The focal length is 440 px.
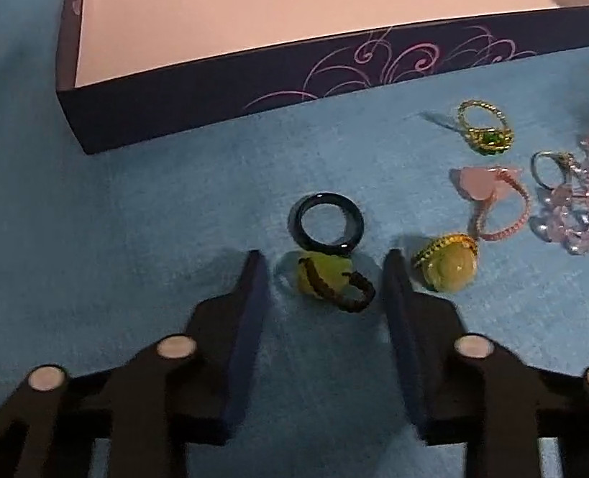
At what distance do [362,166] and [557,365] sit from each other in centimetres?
9.7

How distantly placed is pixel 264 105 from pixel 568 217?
0.411 feet

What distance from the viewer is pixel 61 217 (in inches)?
5.51

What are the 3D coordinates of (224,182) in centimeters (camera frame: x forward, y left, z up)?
(15.0, 2.4, 1.9)

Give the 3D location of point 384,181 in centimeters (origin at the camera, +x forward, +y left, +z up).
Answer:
(15.2, -3.1, 2.0)

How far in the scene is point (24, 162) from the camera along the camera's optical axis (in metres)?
0.150

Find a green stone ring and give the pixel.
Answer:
(330,280)

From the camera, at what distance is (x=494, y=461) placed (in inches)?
2.14

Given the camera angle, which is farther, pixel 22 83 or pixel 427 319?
pixel 22 83

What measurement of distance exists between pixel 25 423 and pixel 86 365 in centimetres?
5.8

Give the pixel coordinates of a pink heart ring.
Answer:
(492,200)

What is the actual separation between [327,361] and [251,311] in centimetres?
3.3

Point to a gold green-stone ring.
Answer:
[485,124]

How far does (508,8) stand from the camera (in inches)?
8.42

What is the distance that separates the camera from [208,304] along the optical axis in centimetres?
9.9

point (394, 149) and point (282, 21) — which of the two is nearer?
point (394, 149)

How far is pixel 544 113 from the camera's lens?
0.563 feet

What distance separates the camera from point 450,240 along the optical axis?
0.125 meters

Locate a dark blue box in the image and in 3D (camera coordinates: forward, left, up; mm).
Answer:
(319,81), at (162, -9, 60)

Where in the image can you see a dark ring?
(328, 221)

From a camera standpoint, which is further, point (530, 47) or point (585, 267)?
point (530, 47)

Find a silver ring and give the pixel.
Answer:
(549, 167)

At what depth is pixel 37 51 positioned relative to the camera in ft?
0.599
